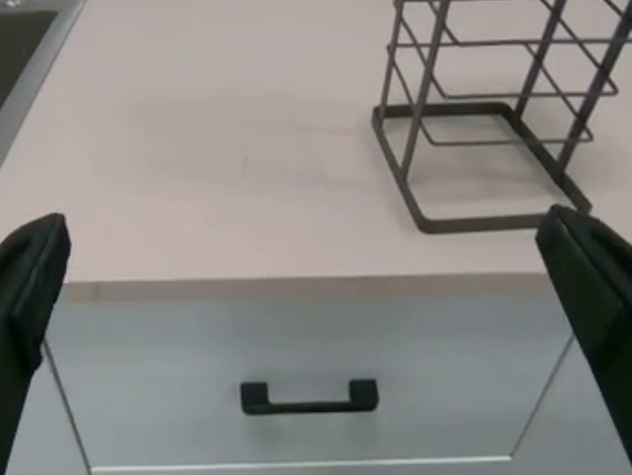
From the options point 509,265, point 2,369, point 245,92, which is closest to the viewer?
point 2,369

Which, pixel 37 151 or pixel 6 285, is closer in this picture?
pixel 6 285

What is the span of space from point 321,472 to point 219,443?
9.4 cm

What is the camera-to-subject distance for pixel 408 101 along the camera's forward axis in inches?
20.49

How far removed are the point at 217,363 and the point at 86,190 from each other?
14.5 cm

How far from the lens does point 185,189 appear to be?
0.411 metres

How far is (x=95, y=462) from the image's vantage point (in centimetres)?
47.5

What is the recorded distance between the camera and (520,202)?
425mm

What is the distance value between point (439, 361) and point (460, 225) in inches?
3.65

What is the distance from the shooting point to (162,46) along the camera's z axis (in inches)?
22.36

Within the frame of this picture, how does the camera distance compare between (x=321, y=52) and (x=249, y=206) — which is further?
(x=321, y=52)

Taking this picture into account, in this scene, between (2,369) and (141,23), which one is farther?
(141,23)

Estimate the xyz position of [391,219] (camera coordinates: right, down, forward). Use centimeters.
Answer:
(4.7, -1.1, 40.2)

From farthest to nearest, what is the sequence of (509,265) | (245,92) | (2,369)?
(245,92), (509,265), (2,369)

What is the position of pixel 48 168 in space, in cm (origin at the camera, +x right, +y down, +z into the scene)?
(-18.8, -4.8, 42.0)

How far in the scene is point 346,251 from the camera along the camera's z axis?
0.378 m

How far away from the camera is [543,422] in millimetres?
471

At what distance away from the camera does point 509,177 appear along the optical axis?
0.445 metres

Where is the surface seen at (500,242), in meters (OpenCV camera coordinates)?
(0.113, 0.004, 0.396)

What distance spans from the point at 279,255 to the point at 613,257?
270 millimetres

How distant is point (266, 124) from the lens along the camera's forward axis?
475 millimetres

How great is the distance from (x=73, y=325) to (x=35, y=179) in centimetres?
11.3

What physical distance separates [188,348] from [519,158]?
0.272 metres
